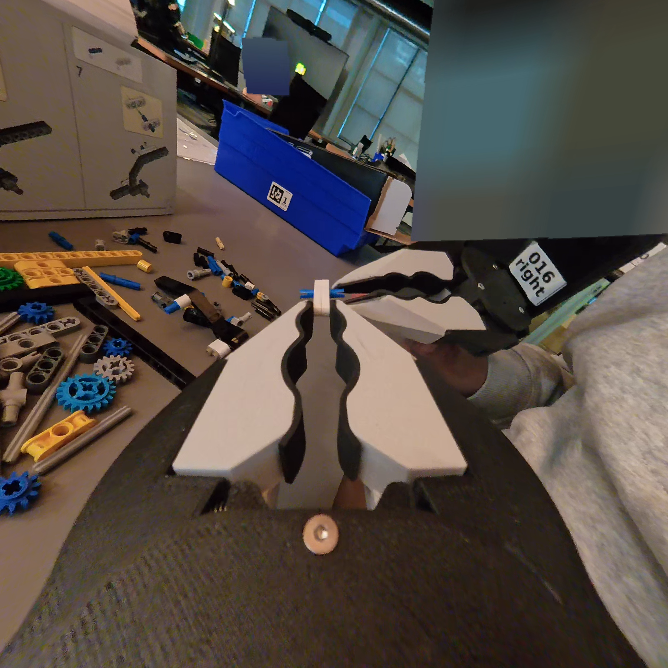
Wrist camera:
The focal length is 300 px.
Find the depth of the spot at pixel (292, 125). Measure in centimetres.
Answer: about 223.1 cm
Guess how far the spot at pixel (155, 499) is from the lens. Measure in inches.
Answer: about 2.3 in
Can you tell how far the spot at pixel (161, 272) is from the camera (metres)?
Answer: about 0.237 m
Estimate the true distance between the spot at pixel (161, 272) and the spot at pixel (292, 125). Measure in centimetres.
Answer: about 252.0 cm
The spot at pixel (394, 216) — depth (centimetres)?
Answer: about 49.9 cm
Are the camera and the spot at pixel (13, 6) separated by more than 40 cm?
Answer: nope
